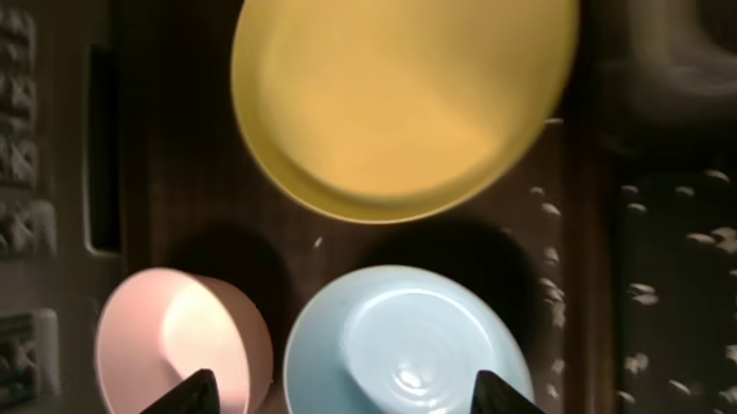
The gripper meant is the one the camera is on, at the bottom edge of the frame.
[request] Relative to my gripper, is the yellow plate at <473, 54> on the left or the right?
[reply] Right.
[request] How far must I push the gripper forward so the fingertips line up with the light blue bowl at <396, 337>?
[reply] About 136 mm.
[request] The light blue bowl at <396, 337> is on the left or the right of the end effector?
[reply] Right.
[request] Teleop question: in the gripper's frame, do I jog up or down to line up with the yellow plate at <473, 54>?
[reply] Up.
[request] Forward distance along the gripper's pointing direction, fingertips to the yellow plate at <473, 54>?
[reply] About 181 mm.
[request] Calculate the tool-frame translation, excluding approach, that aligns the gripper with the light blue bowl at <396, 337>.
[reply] 31 mm to the right and 81 mm down.
